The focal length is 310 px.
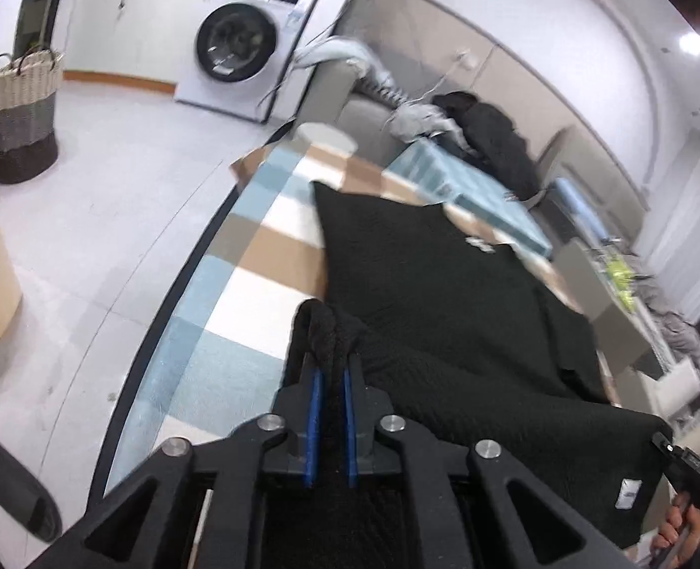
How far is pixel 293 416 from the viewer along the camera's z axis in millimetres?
81

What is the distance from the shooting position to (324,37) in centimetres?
132.4

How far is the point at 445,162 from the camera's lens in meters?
1.257

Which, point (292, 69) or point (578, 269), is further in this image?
point (292, 69)

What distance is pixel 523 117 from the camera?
2.187 m

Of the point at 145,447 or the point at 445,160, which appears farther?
the point at 445,160

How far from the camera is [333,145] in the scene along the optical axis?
1275mm

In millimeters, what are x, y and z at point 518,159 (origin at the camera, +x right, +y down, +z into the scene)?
(1024, -750, 1565)

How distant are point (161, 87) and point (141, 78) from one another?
194 mm

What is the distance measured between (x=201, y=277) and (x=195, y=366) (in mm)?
71

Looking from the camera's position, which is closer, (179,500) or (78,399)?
(179,500)

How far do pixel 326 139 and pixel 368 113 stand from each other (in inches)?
12.07

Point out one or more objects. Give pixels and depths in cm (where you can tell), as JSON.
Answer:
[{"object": "woven basket", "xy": [20, 118]}, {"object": "black knit garment", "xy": [443, 289]}, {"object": "washing machine", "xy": [243, 53], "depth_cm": 132.1}]

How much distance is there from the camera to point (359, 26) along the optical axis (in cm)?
136.3

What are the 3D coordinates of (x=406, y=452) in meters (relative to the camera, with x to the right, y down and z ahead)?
(0.014, 0.041, 0.067)

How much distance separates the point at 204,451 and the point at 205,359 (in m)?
0.125

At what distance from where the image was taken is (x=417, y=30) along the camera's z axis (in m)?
1.721

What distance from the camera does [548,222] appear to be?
2.407 metres
